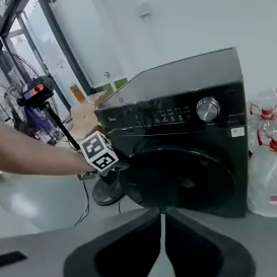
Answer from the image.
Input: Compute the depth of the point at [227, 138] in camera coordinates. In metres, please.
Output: Approximately 0.420m
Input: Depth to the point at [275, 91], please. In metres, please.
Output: Approximately 0.706m
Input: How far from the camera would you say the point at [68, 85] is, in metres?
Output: Approximately 2.232m
